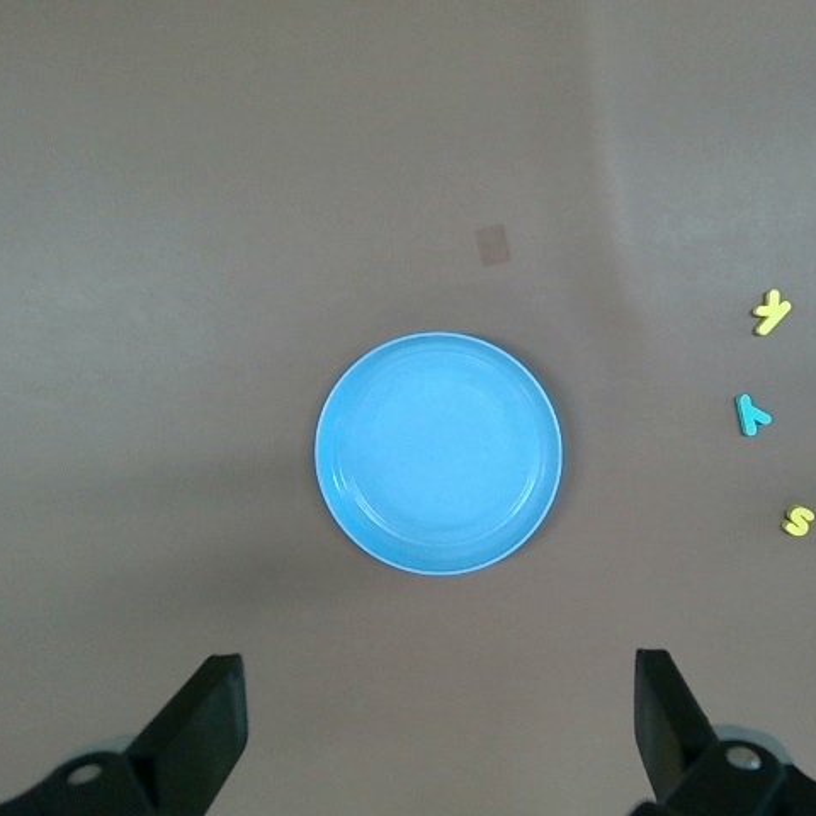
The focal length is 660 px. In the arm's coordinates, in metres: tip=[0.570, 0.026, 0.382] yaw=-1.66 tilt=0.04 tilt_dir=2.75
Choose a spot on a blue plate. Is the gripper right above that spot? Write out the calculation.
Blue plate: pixel (441, 453)
Going straight down, the gripper lands at: (479, 430)
Offset right in the picture ≈ -0.032 m
Offset up in the picture ≈ -0.019 m
Picture right, in the arm's axes = (cos(yaw), sin(yaw)) = (cos(-1.66), sin(-1.66)) = (-0.089, -0.996)
Picture up, in the arm's axes = (-sin(yaw), cos(yaw)) = (0.996, -0.089)
Move = offset right * picture right + offset up * picture up = -0.032 * (-0.089, -0.996) + (-0.019) * (0.996, -0.089) = (-0.016, 0.034) m
New position = tip + move = (0.570, 0.026) + (-0.016, 0.034) = (0.554, 0.060) m
Distance to move = sqrt((-0.016)^2 + 0.034^2) = 0.038 m
Lined up (within 0.02 m)? 0.038 >= 0.02, so no
